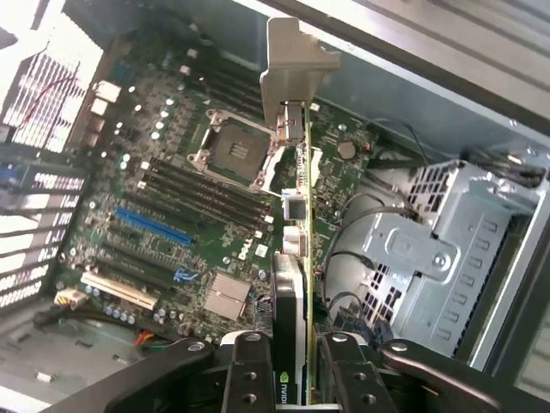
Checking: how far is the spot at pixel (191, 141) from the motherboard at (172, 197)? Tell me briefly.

It comes to 2.6 inches.

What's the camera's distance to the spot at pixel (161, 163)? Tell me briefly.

The spot at pixel (161, 163) sits about 15.0 inches away.

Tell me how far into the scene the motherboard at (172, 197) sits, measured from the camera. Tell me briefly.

Somewhere near 15.1 inches.

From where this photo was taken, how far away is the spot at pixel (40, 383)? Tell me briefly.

It's about 10.3 inches away.

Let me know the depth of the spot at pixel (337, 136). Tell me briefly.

The spot at pixel (337, 136) sits about 15.5 inches away.

